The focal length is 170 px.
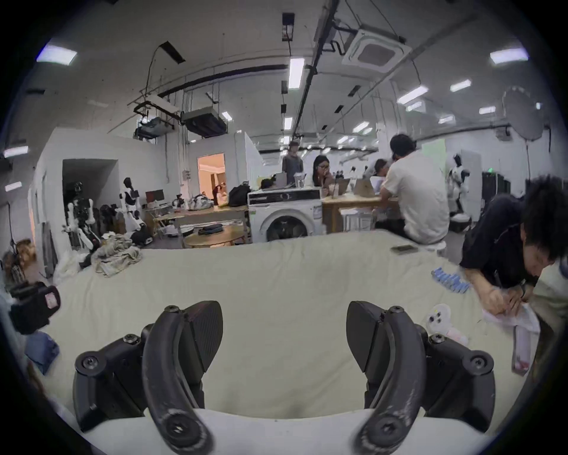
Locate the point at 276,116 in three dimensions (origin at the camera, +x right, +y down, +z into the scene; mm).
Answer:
(-371, -5258, 6831)

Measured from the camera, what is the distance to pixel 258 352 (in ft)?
0.892

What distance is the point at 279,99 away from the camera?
627.2 centimetres

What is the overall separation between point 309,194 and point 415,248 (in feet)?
2.811

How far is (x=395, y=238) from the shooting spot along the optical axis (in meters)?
0.832

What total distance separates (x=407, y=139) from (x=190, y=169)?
6682 mm

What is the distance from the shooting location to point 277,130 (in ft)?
23.899

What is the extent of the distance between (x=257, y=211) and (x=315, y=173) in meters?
1.032

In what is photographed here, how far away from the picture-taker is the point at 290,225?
1398 millimetres

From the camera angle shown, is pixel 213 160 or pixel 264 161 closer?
pixel 213 160

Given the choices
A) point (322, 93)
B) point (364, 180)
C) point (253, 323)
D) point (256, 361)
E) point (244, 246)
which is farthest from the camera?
point (322, 93)

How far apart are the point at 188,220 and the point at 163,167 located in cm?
519.1

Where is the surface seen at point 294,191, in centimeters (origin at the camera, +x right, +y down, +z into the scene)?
(8.2, -28.1, 128.6)

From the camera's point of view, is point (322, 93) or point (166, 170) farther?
point (322, 93)

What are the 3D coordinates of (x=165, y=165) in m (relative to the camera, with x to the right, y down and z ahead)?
(-4.252, -2.232, 4.799)

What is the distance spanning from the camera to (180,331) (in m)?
0.055

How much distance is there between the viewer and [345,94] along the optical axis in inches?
233.07

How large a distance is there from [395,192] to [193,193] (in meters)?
6.492

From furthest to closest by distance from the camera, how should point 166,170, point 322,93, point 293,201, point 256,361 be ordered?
point 322,93, point 166,170, point 293,201, point 256,361

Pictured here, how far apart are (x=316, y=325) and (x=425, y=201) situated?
1.099 m

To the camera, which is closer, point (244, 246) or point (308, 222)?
point (244, 246)

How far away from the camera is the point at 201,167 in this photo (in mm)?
5952

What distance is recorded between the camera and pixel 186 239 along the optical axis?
5.578 feet
